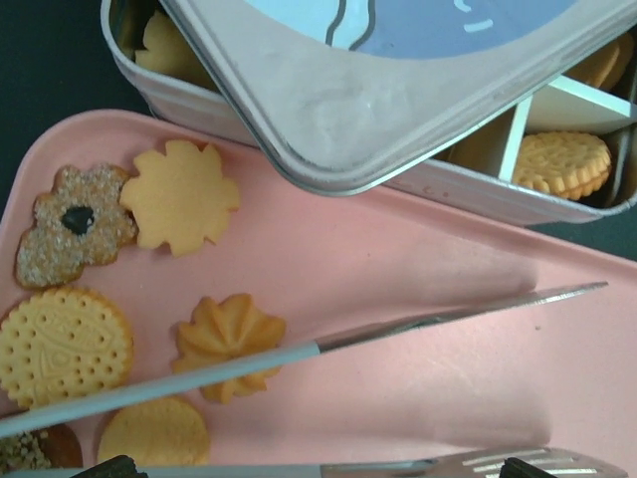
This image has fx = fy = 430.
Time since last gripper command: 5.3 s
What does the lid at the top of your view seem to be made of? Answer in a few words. Thin metal, probably tinplate.
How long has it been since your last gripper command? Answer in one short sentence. It has been 5.3 seconds since my last gripper command.
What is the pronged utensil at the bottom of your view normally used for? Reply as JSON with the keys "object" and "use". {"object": "fork", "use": "picking up and eating food"}
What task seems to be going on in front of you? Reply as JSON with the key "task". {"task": "arranging or serving cookies on a tray"}
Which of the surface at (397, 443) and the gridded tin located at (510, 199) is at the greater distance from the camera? surface at (397, 443)
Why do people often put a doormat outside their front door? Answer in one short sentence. It lets people wipe dirt off their shoes before going inside.
